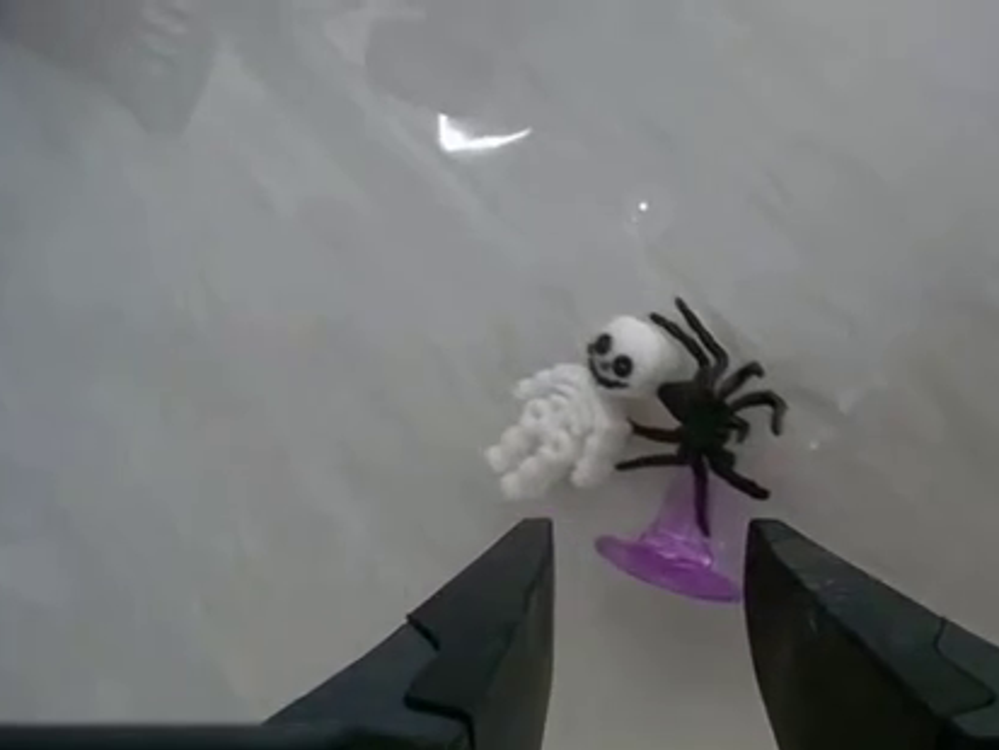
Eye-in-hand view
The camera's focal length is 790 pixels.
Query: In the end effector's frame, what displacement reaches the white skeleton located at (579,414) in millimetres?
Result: 13 mm left, 16 mm up, 19 mm forward
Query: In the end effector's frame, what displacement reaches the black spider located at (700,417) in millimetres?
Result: 5 mm right, 17 mm up, 15 mm forward
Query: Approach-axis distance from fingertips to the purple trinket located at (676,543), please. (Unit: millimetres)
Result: 13 mm
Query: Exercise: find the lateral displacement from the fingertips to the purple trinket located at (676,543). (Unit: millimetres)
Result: 2 mm right
